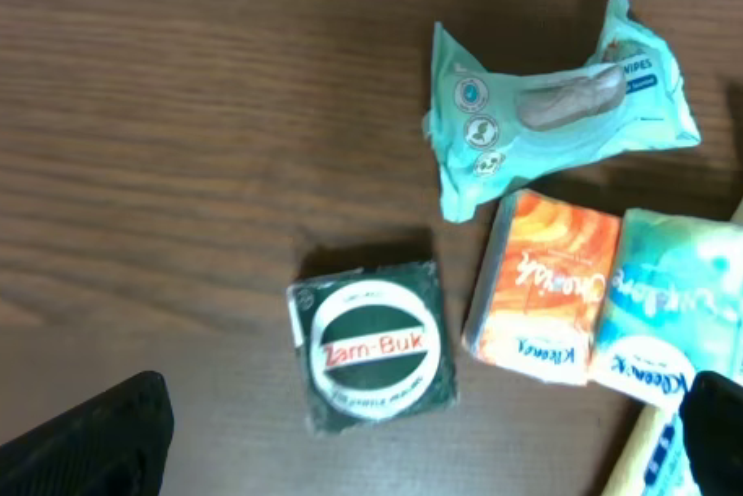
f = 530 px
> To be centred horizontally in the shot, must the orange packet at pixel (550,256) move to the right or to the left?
left
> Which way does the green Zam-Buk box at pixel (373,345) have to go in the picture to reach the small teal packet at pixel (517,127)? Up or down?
up
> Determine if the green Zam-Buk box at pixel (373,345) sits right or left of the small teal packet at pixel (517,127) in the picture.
left
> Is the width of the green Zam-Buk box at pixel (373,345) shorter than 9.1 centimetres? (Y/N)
Y
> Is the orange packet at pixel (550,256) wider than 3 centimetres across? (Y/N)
Y
